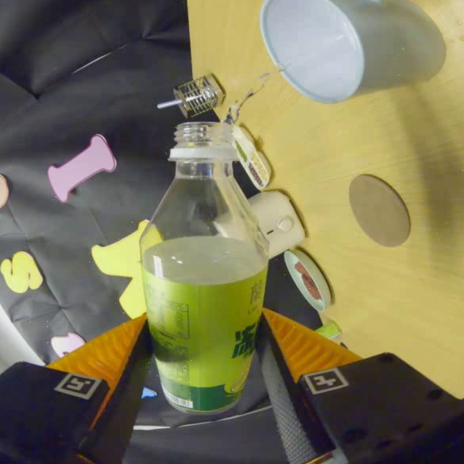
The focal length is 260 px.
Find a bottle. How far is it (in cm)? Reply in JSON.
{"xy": [202, 238], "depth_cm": 10.2}
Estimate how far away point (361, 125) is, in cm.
20.8
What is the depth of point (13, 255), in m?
0.846
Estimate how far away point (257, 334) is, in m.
0.118
